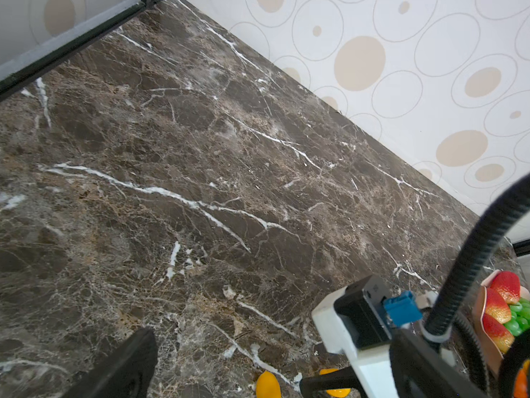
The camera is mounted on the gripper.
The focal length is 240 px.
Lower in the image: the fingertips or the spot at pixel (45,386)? the spot at pixel (45,386)
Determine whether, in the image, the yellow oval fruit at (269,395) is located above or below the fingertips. below
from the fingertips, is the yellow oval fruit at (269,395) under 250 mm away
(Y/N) Y
